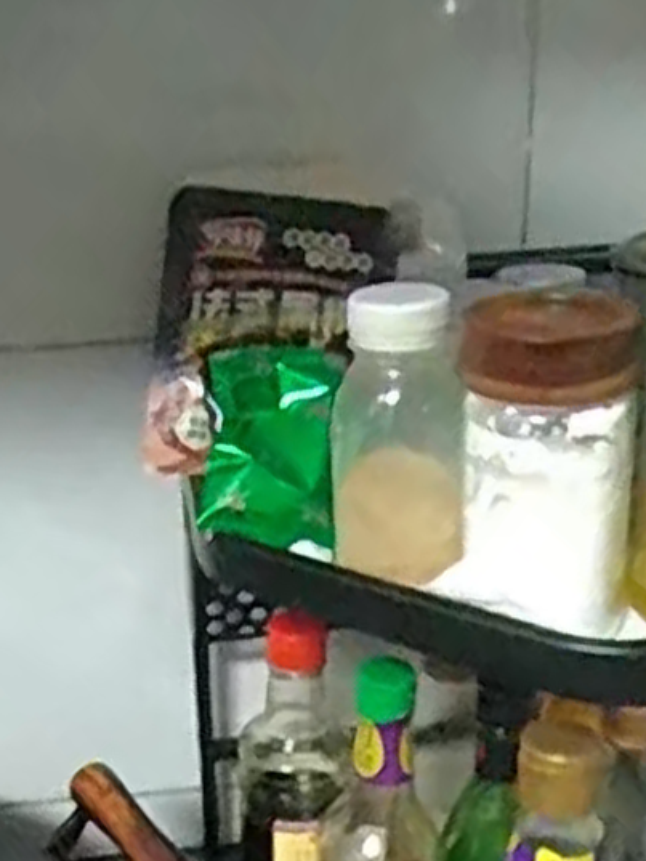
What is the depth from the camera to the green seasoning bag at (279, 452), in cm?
55.6
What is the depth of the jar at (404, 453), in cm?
48.9
